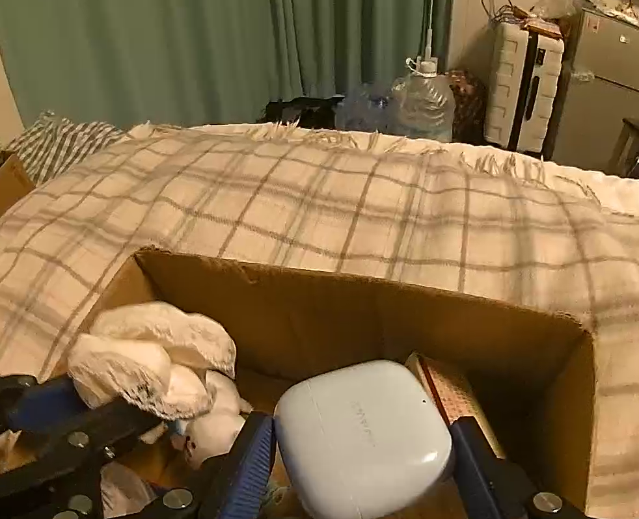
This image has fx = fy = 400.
[request] What is the direct line distance between the small fridge at pixel (604, 84) and the pale blue earbud case at pixel (364, 439)? Tell me briefly.
[reply] Approximately 187 centimetres.
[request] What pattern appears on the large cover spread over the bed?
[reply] A plaid pattern of crossing lines
[request] How far back from the lens is the white suitcase at pixel (523, 84)? Answer in a sentence.
[reply] The white suitcase at pixel (523, 84) sits about 142 centimetres away.
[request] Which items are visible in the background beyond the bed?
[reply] A green curtain, a large clear plastic bottle, a suitcase and a grey appliance resembling a small refrigerator are visible.
[request] Between the small fridge at pixel (604, 84) and the pale blue earbud case at pixel (364, 439), which is further from where the shot was taken? Answer in a sentence.
[reply] The small fridge, it's more distant.
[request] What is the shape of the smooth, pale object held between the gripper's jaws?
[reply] It is a square with broadly rounded corners.
